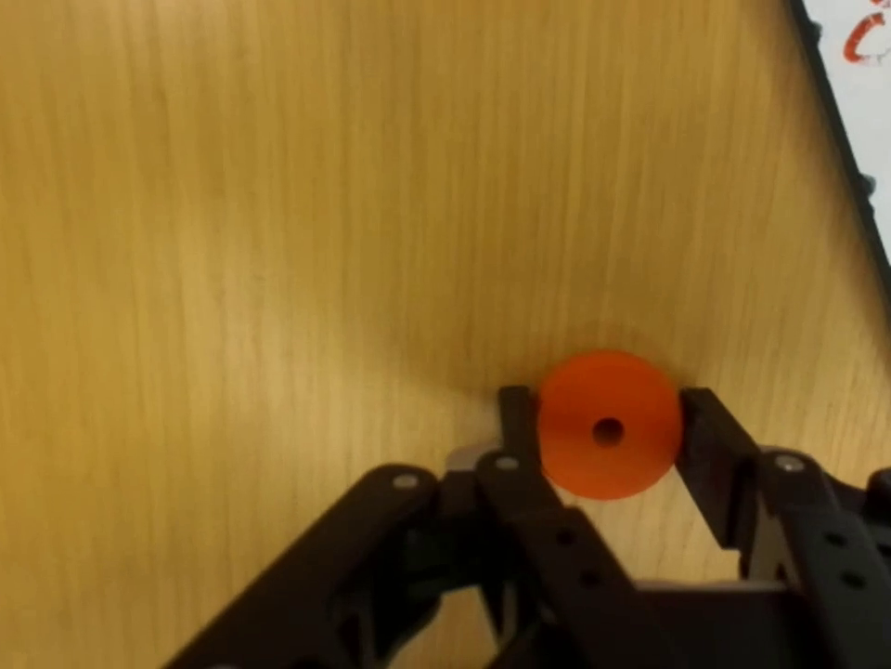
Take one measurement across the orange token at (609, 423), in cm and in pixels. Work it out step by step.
Real size ≈ 3.6 cm
Edge pixels: (609, 349), (609, 500)
Size in pixels = 500 - 349 = 151 px
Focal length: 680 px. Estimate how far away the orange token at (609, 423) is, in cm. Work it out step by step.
Distance = focal length * real size / size in pixels = 680 * 3.6 / 151 = 16.2 cm
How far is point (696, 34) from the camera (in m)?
0.146
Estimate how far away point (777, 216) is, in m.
0.159
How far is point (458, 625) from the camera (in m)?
0.187
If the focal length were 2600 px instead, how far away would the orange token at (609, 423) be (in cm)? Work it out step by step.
Distance = focal length * real size / size in pixels = 2600 * 3.6 / 151 = 62.0 cm
